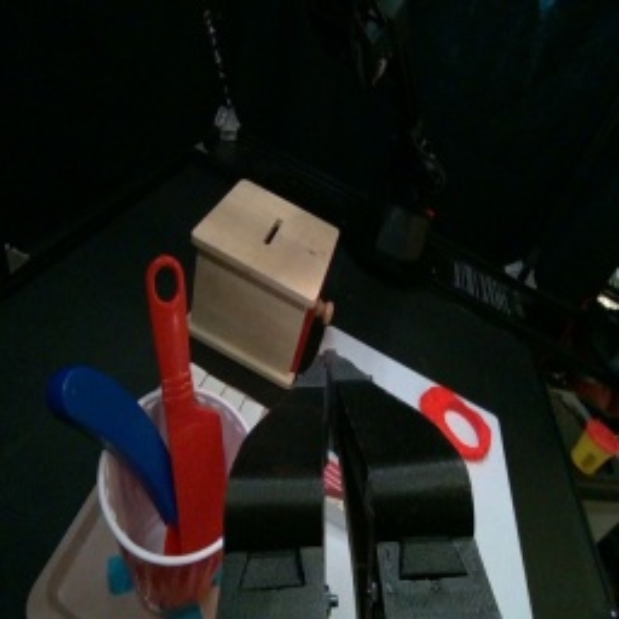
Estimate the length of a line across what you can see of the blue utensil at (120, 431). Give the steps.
Real size ≈ 10.1 cm
Edge pixels: (58, 371), (172, 482)
Apparent size = √((172 − 58)² + (482 − 371)²) = 159 px
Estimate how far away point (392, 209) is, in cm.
74.8
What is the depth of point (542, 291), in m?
0.934
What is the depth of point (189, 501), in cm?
26.4
